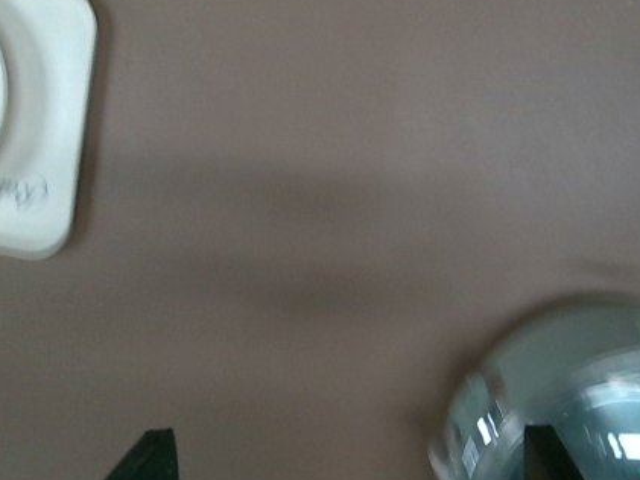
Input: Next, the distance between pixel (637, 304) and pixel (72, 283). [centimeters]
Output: It comes to 46.5 cm.
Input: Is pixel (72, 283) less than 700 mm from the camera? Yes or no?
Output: yes
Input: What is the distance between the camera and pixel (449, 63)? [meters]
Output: It's 0.440 m away.
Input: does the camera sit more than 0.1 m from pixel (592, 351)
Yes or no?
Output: yes
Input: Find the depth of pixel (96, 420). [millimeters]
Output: The camera is 537 mm from pixel (96, 420).
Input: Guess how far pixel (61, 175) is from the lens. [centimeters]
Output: About 51.0 cm.
